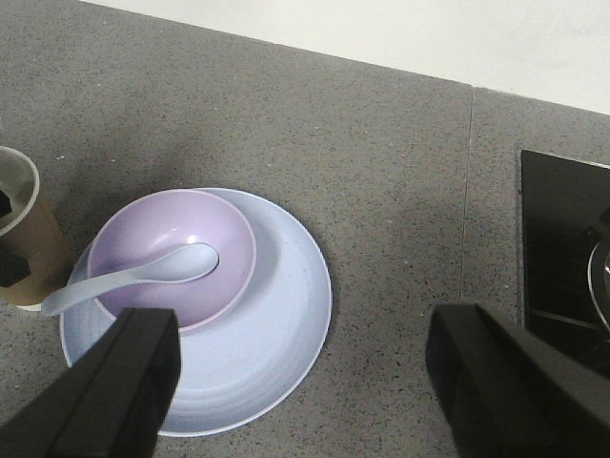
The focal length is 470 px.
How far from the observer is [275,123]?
0.559 m

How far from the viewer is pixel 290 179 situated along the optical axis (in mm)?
512

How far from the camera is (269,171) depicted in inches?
20.34

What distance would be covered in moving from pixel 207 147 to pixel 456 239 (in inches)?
11.26

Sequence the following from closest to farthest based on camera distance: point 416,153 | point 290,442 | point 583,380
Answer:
point 583,380, point 290,442, point 416,153

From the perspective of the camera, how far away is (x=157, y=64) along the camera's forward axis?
60.3 cm

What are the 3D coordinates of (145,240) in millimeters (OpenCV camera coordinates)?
(-146, 24, 428)

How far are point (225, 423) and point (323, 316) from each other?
111mm

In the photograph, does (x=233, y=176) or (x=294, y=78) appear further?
(x=294, y=78)

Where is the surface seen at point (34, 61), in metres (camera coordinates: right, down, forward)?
(-0.339, -0.190, 0.591)

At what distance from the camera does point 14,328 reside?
40.1cm

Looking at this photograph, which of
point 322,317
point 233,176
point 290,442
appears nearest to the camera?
point 290,442

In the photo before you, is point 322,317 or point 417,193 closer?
point 322,317

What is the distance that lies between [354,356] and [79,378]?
346mm

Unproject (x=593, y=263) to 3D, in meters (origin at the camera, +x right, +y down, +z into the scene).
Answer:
(0.279, 0.049, 0.466)

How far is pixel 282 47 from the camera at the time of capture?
64.1cm

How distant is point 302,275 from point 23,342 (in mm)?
241

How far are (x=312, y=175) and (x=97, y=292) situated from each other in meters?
0.252

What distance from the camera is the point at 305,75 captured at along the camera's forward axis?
0.611 meters

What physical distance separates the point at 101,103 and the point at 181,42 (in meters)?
0.144

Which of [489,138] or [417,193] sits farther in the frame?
[489,138]

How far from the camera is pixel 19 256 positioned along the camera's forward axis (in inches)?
13.31

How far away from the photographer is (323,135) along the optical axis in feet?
1.819
